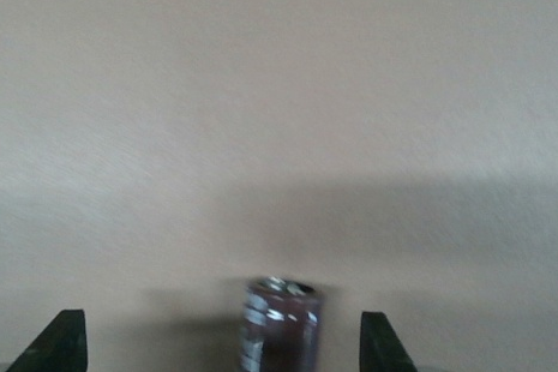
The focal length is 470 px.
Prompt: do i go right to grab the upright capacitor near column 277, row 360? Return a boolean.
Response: True

